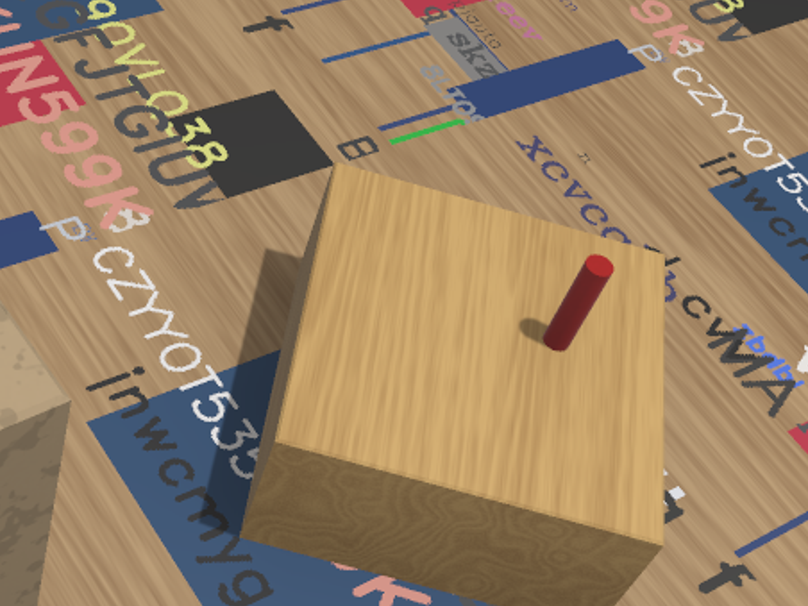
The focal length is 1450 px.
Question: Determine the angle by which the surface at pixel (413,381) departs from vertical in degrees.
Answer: 90 degrees

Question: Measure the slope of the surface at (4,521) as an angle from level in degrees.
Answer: 90 degrees

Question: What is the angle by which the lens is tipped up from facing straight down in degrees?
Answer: 44 degrees

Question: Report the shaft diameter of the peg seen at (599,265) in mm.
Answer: 5 mm

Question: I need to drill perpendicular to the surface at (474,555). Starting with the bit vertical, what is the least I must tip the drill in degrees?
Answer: 90 degrees

